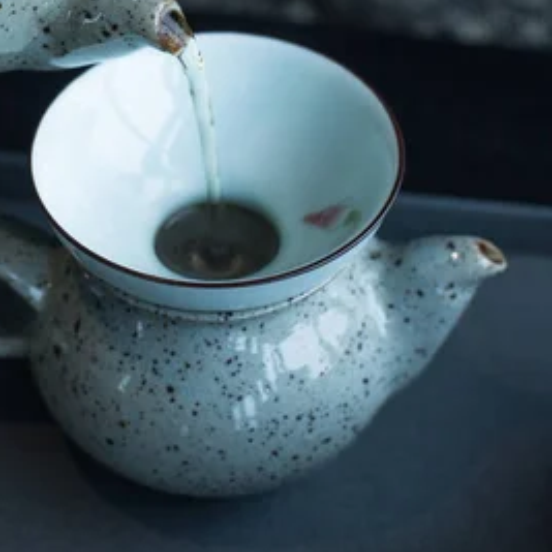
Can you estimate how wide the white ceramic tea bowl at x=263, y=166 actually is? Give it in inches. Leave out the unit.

3.5

